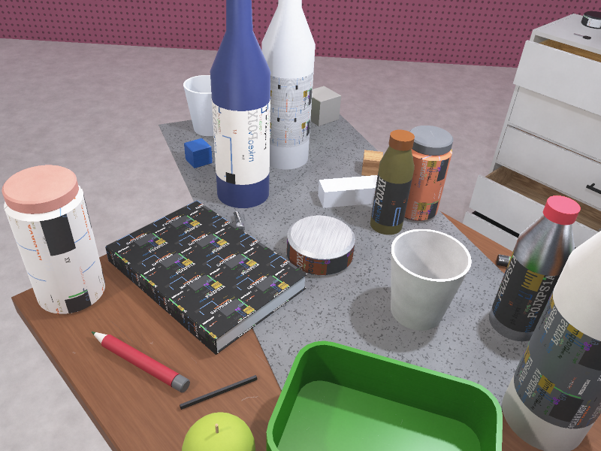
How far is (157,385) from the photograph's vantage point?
20.96 inches

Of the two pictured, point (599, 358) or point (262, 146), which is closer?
point (599, 358)

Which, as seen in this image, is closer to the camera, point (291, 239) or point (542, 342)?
point (542, 342)

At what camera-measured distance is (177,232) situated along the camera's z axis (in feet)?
2.23

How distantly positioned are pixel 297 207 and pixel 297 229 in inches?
4.03

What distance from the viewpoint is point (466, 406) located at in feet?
1.62

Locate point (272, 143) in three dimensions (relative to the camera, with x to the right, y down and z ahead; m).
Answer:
(-0.043, -0.125, 0.831)

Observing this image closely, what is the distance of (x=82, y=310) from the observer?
0.60m

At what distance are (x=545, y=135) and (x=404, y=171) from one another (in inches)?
55.01

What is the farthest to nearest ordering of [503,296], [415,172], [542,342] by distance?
1. [415,172]
2. [503,296]
3. [542,342]

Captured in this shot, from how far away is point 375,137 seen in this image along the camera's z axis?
9.280 ft

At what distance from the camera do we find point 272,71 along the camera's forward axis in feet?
2.50

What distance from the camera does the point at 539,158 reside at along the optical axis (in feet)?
6.24

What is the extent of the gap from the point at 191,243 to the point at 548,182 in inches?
63.62

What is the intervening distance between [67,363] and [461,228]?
20.61 inches

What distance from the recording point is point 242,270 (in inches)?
24.86

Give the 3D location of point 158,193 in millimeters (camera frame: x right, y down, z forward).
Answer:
(-614, -138, 2344)
